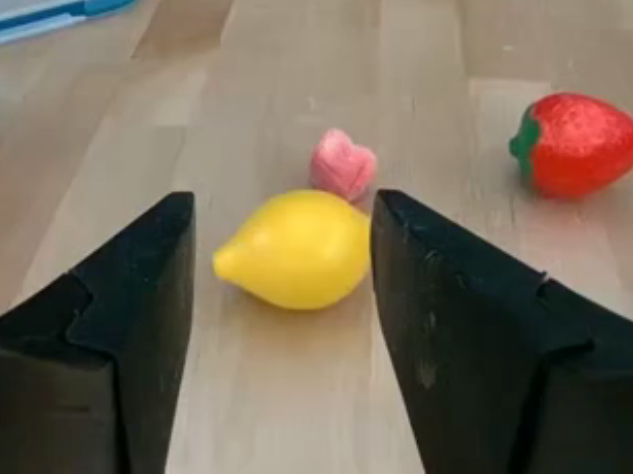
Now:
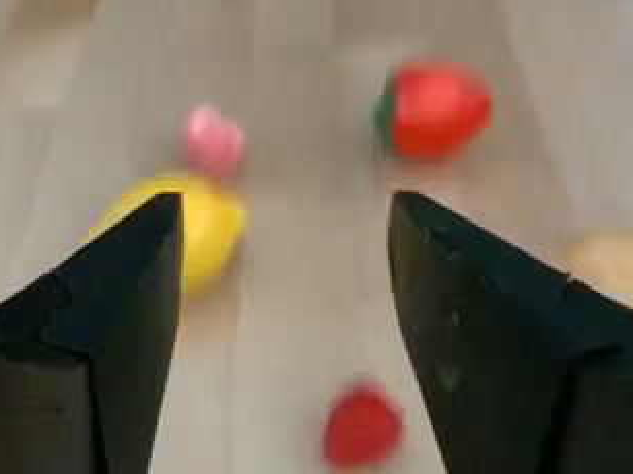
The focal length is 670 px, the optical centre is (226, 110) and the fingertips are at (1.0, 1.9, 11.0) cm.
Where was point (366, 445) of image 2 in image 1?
out of view
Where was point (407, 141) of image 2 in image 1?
[547, 173]
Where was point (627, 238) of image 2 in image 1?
out of view
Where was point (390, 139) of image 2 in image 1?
[529, 171]
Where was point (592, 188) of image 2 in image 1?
out of view
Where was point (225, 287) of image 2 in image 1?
[355, 312]
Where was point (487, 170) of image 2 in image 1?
out of view
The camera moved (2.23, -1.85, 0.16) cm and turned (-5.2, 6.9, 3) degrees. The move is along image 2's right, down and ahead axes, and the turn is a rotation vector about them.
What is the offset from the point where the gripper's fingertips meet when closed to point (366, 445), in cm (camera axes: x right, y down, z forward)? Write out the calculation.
In image 1: out of view, so can't triangulate
Estimated depth ≈ 20.8 cm
Right of the camera = (x - centre x) × depth / focal length = (366 - 226) × 20.8 / 670 = 4.3 cm
Down from the camera = (y - centre y) × depth / focal length = (445 - 110) × 20.8 / 670 = 10.4 cm
Offset = (right, down, depth) - fingertips = (4.3, 10.4, 20.8) - (1.0, 1.9, 11.0) = (3.3, 8.5, 9.8) cm
Is that point where the fingertips would close? no
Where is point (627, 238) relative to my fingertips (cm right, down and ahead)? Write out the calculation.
In image 1: out of view, so can't triangulate
Estimated depth ≈ 23.8 cm
Right of the camera ≈ 14.4 cm
Down from the camera ≈ 4.6 cm
Offset = (right, down, depth) - fingertips = (14.4, 4.6, 23.8) - (1.0, 1.9, 11.0) = (13.4, 2.7, 12.8) cm
Is that point where the fingertips would close? no
